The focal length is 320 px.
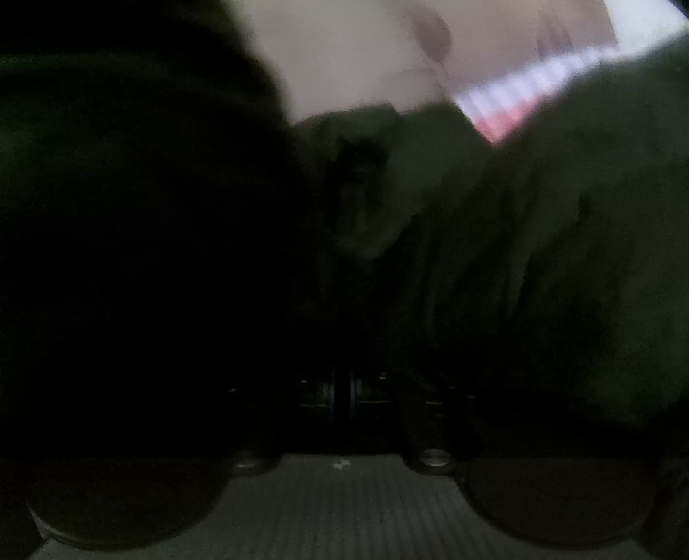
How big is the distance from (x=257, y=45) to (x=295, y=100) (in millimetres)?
95

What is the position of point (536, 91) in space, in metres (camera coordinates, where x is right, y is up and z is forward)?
(0.192, 0.200, 0.233)

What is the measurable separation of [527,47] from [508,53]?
0.026 m

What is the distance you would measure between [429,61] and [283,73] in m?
0.183

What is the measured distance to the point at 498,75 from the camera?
0.284 meters

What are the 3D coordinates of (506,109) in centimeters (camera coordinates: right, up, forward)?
(15.9, 17.9, 25.0)

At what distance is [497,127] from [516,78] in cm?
9.9

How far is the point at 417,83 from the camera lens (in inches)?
12.83

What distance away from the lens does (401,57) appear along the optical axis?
304 millimetres

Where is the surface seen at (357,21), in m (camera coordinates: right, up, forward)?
(0.014, 0.309, 0.271)

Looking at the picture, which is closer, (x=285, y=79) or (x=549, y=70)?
(x=549, y=70)

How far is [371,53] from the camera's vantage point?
0.305 m

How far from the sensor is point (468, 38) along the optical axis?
257 mm

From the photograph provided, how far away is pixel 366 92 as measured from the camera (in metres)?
0.351

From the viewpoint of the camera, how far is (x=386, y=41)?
29.0cm

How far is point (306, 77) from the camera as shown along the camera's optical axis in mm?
341

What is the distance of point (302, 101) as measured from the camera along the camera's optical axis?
14.66 inches

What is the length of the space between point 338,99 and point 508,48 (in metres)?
0.228

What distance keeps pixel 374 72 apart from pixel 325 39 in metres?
0.074
